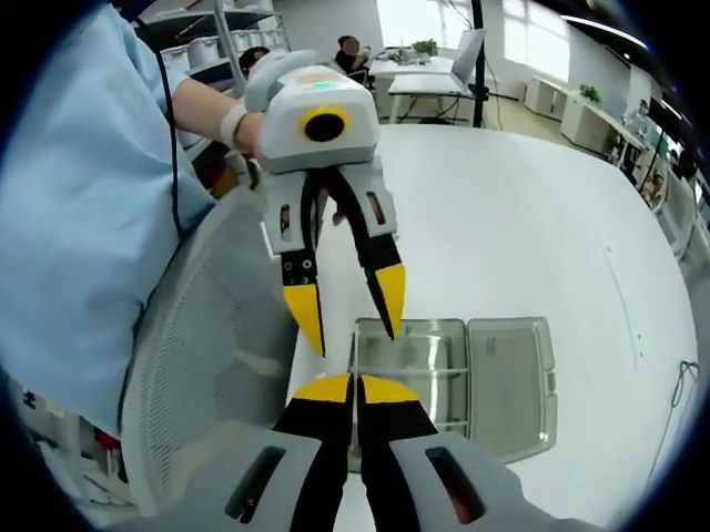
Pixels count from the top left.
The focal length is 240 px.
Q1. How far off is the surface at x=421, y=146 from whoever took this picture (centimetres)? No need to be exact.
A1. Approx. 51 cm.

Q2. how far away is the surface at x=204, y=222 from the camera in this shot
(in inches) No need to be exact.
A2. Approx. 9 in.

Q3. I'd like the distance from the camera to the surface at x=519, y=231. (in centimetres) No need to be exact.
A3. Approx. 33 cm.

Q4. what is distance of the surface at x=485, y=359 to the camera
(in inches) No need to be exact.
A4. Approx. 8 in.

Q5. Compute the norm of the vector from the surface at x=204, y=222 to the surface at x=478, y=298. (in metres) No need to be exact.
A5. Approx. 0.35 m.

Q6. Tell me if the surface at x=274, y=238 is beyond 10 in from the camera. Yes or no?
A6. No.

